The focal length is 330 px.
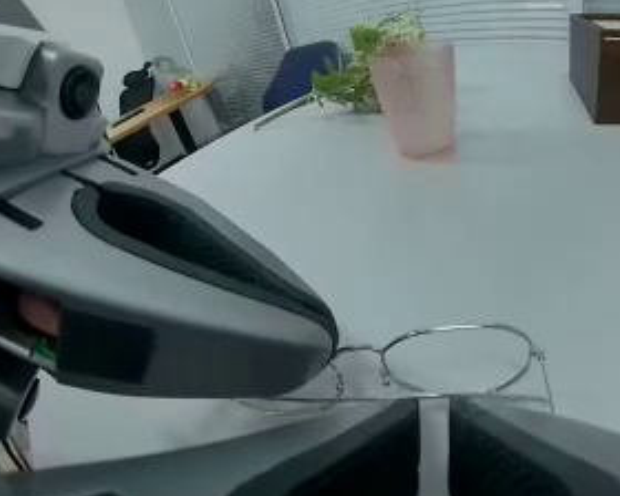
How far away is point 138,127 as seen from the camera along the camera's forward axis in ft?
5.13

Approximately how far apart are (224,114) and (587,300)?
7.797 feet

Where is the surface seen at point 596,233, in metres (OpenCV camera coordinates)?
(0.165, -0.008, 0.148)

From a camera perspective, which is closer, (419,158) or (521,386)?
(521,386)

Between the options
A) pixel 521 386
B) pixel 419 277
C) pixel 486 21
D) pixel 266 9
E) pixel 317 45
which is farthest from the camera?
pixel 266 9

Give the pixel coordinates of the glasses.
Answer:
[459,362]

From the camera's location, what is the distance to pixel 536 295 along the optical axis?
0.459 feet

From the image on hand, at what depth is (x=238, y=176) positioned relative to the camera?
43.1cm

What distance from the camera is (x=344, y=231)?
0.25 metres

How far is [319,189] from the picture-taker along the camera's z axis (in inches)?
12.63

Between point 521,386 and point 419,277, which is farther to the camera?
point 419,277

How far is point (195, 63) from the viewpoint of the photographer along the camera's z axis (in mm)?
2103

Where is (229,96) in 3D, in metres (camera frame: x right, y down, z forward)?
(-0.519, -0.888, 2.002)

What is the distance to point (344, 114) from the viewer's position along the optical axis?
49.6cm

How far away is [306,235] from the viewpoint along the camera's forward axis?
266 millimetres

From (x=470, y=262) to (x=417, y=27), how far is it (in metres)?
0.35

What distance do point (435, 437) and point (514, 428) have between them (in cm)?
5.4

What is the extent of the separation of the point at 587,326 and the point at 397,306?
9.8 cm
